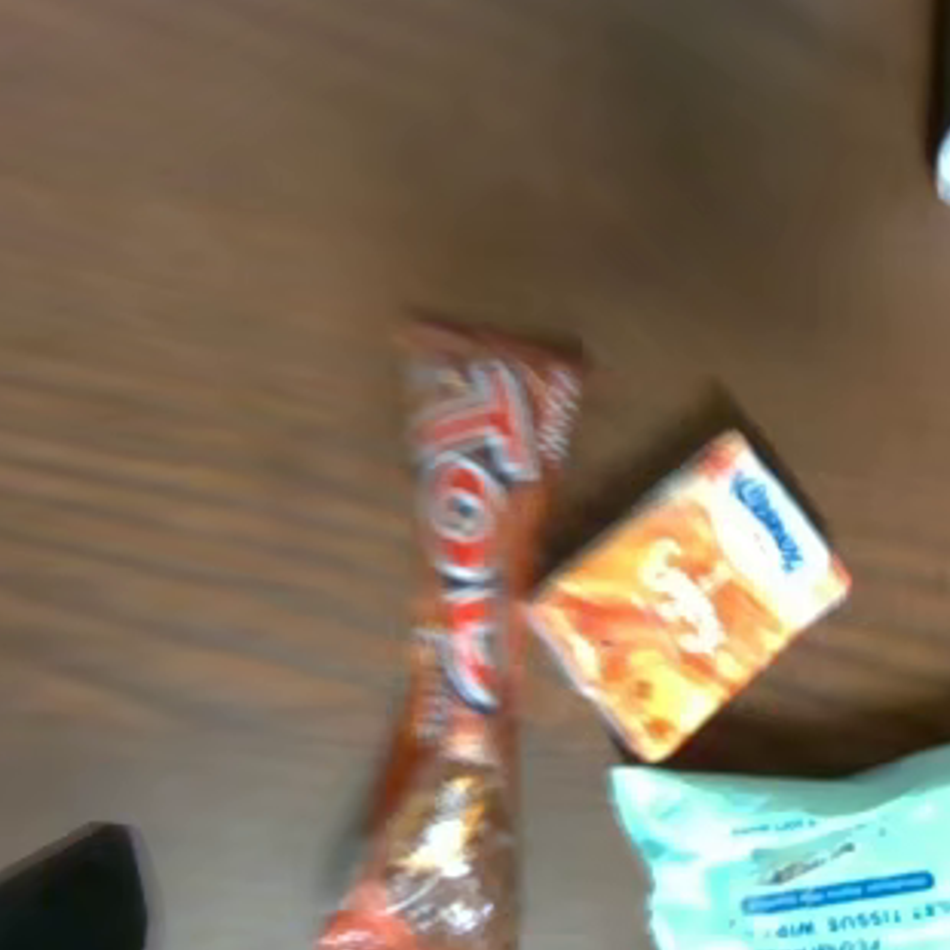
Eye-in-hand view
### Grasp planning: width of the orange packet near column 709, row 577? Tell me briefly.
The true width of the orange packet near column 709, row 577 is 2.1 inches.

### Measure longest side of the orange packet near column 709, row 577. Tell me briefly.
The overall length of the orange packet near column 709, row 577 works out to 2.9 inches.

